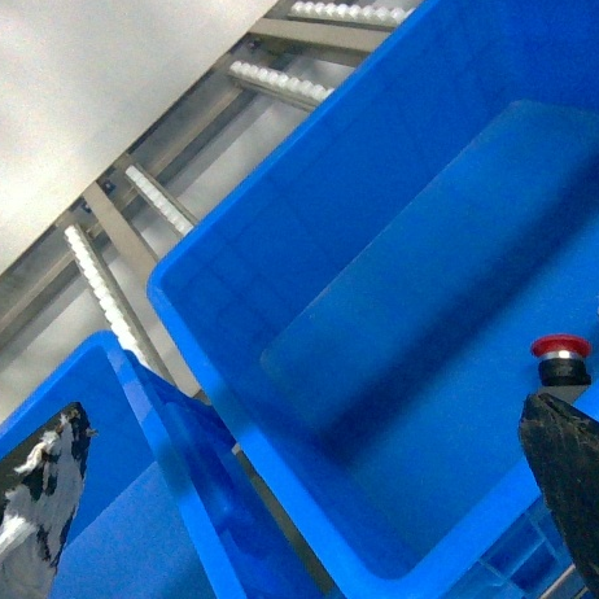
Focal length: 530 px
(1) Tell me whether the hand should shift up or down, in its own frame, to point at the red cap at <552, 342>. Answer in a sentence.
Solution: Move the gripper down.
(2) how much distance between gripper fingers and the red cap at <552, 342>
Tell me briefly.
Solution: About 32.5 centimetres from the red cap at <552, 342>.
